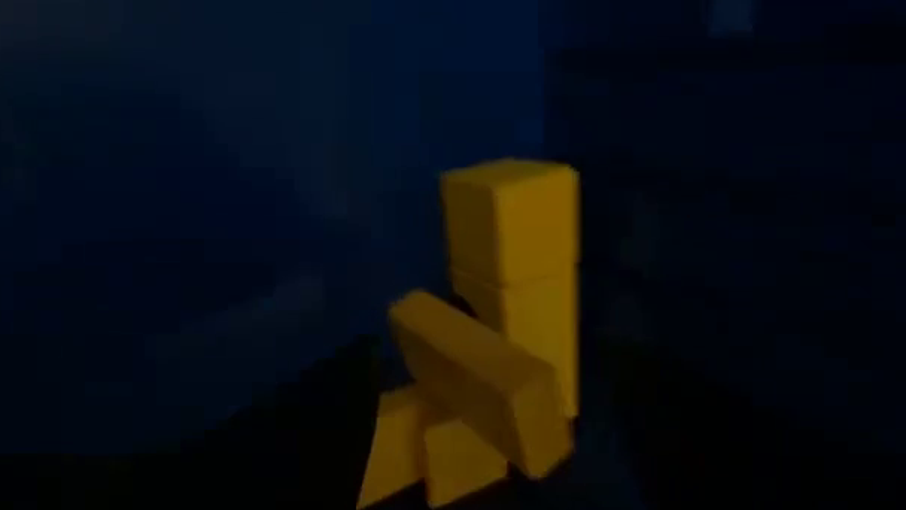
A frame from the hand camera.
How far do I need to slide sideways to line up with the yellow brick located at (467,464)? Just about 0.4 centimeters to the left.
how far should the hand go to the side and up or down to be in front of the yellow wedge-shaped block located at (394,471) About 2.6 centimeters to the left and 5.1 centimeters down.
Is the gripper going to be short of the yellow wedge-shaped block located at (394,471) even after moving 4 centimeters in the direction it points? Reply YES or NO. NO
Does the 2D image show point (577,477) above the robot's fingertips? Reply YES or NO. NO.
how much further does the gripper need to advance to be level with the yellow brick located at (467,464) I'd say 2.1 centimeters.
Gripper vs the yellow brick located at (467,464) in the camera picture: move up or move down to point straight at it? Camera frame says down.
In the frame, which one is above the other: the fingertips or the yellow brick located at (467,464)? The fingertips appear above the yellow brick located at (467,464) in the frame.
